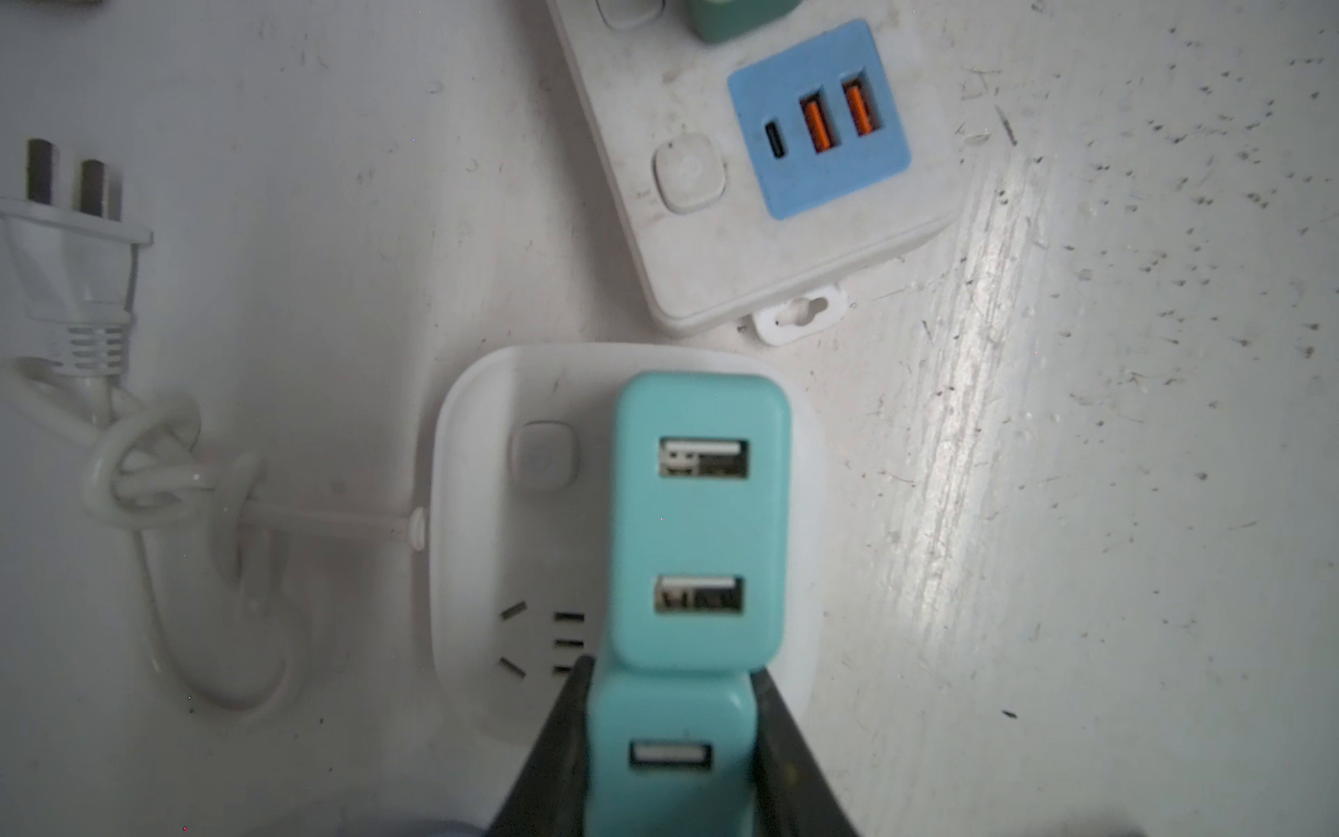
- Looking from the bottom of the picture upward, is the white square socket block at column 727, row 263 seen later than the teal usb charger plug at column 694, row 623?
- Yes.
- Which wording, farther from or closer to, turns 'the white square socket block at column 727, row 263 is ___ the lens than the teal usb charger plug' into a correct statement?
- Farther from.
